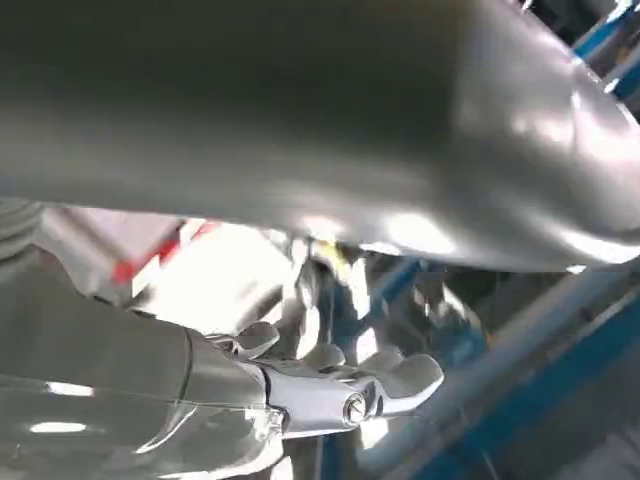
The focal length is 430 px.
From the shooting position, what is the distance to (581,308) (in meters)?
2.288

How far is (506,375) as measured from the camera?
239.0cm

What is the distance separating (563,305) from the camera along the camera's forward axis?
228.0cm

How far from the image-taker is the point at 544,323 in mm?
2308

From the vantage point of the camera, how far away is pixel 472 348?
2212 mm

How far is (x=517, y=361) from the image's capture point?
2.380 metres

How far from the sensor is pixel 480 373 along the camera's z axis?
2423mm
